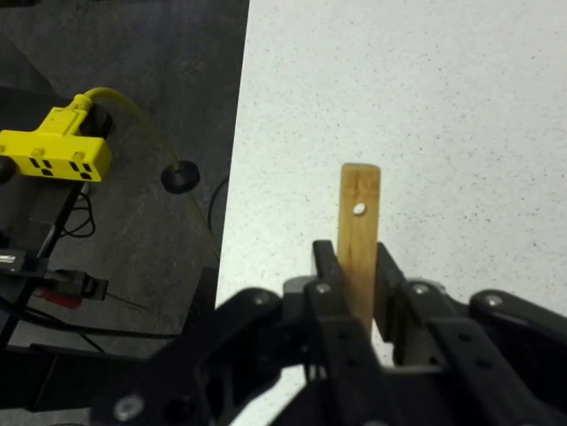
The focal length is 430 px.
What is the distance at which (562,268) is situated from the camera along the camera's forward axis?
33.8 cm

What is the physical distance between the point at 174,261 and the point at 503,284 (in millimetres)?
1050

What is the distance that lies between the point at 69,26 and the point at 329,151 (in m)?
1.734

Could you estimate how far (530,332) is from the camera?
109 millimetres

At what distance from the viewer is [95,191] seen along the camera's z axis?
1.385 metres

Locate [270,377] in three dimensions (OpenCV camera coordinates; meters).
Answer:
(-0.004, 0.046, 0.122)

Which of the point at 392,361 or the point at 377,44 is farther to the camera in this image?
the point at 377,44

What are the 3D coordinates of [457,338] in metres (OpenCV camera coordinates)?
(0.039, 0.028, 0.099)

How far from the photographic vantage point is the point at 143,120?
22.06 inches

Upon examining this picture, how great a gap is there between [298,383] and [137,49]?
159.8 centimetres

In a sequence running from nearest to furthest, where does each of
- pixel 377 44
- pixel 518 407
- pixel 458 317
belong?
pixel 518 407 → pixel 458 317 → pixel 377 44

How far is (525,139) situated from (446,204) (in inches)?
3.59

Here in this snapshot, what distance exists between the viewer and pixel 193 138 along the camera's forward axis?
145.2 cm

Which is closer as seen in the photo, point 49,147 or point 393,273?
point 393,273

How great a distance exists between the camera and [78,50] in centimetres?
165.6

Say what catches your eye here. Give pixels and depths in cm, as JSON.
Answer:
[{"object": "flat handle", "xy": [358, 228], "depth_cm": 14.8}]

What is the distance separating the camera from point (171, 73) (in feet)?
5.128

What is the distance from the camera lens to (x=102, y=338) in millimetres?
1183
